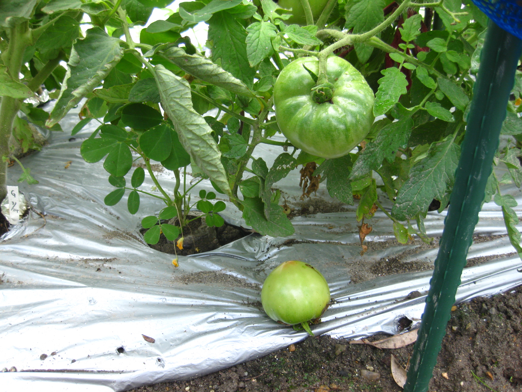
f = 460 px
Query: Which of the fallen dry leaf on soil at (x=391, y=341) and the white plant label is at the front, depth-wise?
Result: The fallen dry leaf on soil.
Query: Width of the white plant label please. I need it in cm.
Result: 1.3 cm.
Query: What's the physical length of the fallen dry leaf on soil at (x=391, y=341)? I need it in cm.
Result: 6.8 cm.
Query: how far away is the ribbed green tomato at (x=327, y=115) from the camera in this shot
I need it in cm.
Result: 34.7 cm.
